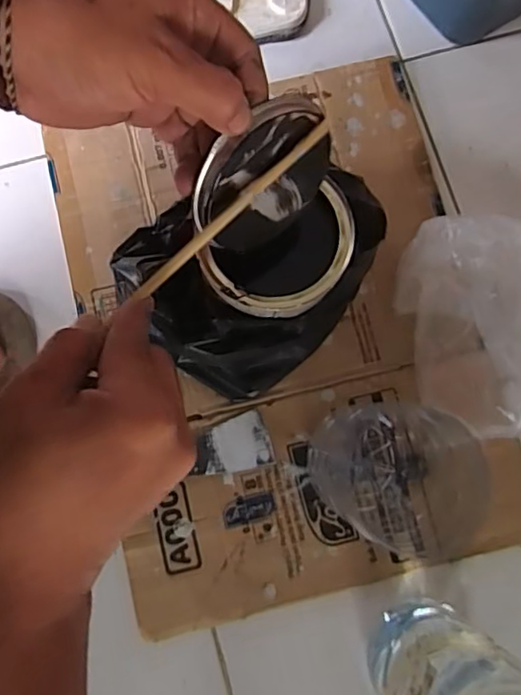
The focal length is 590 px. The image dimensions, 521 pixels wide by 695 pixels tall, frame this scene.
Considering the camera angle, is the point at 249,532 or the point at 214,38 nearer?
the point at 214,38

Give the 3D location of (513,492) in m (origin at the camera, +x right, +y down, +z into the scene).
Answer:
(0.196, 0.111, 0.483)

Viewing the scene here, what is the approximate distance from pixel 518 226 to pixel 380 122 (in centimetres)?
14.7

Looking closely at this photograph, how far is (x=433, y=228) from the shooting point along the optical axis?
0.464 m

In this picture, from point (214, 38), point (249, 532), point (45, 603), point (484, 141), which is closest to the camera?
point (45, 603)

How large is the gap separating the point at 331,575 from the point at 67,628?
11.97 inches

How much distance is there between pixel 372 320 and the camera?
0.497 metres

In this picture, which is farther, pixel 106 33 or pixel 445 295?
pixel 445 295

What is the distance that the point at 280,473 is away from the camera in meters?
0.477

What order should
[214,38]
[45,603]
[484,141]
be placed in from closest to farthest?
[45,603] → [214,38] → [484,141]

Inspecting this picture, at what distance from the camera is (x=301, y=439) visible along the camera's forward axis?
482 mm

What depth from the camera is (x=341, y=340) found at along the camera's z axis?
0.495 m

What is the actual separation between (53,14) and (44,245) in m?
0.310

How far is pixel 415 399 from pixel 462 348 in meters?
0.058

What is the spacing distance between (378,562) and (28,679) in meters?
0.340

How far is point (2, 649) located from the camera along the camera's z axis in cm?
18.7

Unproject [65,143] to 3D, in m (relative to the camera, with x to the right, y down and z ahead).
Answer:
(-0.170, -0.178, 0.493)

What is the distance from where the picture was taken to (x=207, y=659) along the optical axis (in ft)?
1.550

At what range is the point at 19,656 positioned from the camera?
18.8 centimetres

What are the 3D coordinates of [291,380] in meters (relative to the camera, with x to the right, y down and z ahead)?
(0.025, 0.026, 0.489)

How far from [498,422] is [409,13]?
38.4cm

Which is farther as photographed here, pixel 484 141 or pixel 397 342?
pixel 484 141

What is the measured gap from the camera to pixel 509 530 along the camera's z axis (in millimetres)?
480
